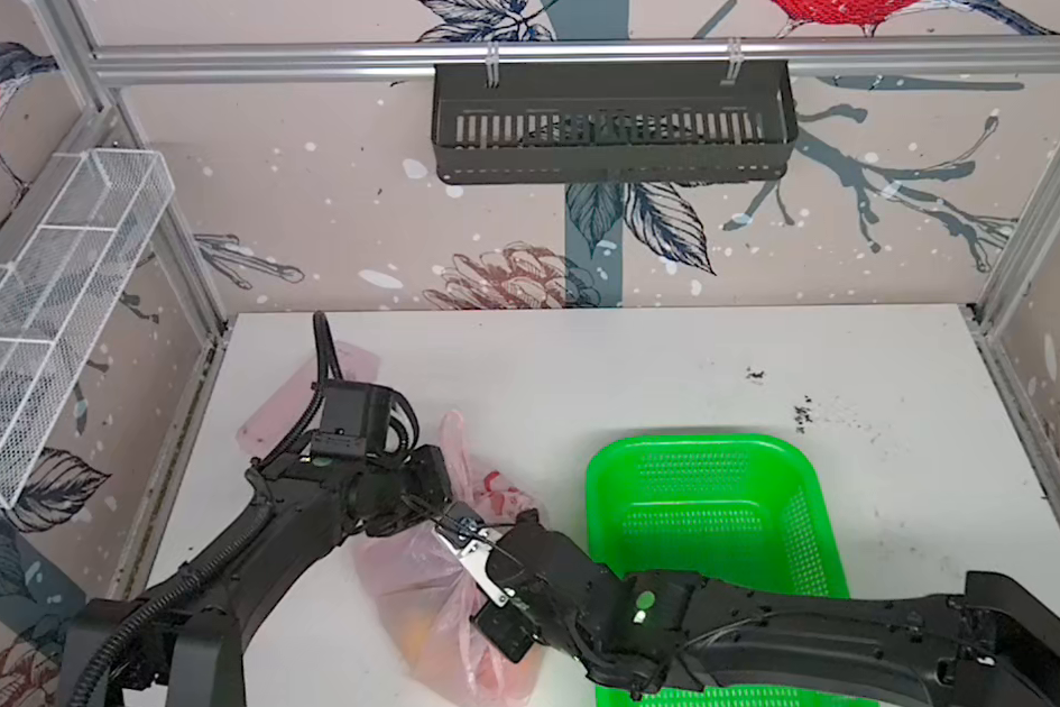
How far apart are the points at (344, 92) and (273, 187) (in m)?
0.185
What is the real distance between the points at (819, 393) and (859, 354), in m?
0.117
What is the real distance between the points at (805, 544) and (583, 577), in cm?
40.7
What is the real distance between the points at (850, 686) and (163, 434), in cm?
101.0
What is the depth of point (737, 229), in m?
1.197
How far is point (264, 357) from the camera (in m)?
1.221
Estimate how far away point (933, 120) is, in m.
1.061
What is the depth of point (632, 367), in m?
1.190
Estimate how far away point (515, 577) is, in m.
0.596
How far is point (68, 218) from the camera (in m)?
0.897
